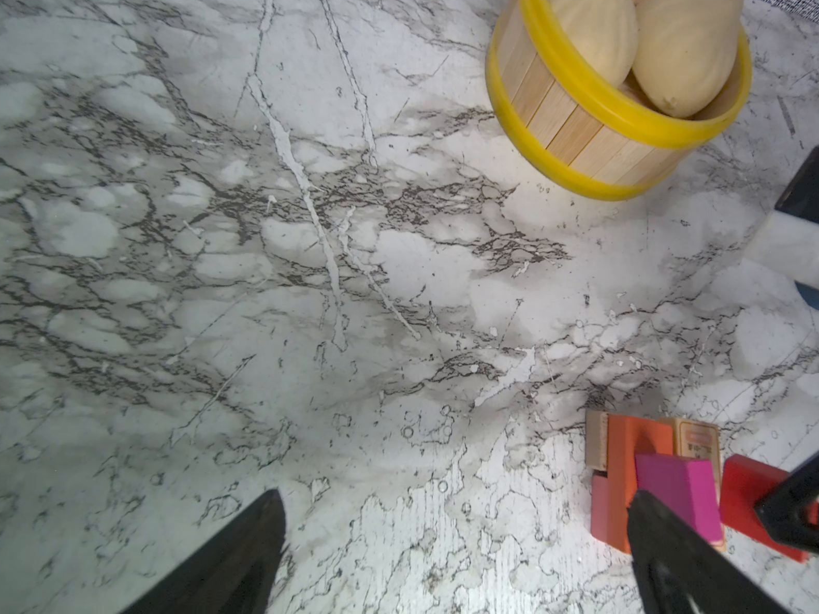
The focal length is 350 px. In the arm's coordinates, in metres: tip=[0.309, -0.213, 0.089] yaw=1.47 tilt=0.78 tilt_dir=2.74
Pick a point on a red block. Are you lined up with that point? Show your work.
Red block: at (751, 479)
Where the gripper would land, going straight down: (401, 469)
Offset right in the image ≈ 0.150 m
Offset up in the image ≈ -0.003 m
Image right, in the arm's axes = (cos(yaw), sin(yaw)) = (cos(1.47), sin(1.47)) = (0.101, 0.995)
Image up, in the arm's axes = (-sin(yaw), cos(yaw)) = (-0.995, 0.101)
Move = offset right × image right + offset up × image up = 0.150 × (0.101, 0.995) + (-0.003) × (-0.995, 0.101) = (0.018, 0.149) m
New position = tip + move = (0.309, -0.213) + (0.018, 0.149) = (0.327, -0.064) m
Length of the move = √(0.018² + 0.149²) = 0.150 m
Lined up (within 0.02 m)? 0.150 ≥ 0.02, so no
